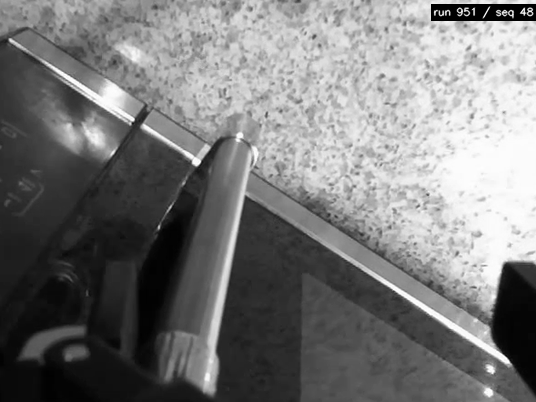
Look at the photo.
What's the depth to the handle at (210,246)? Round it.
8 inches
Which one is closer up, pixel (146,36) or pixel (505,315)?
pixel (505,315)
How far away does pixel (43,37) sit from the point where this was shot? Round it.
13 inches
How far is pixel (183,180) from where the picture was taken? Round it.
12 inches
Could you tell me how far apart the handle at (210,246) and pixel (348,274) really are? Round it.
6 inches
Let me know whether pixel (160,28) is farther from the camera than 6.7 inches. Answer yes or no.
yes
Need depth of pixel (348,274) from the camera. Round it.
13 inches
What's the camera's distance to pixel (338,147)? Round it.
15 inches
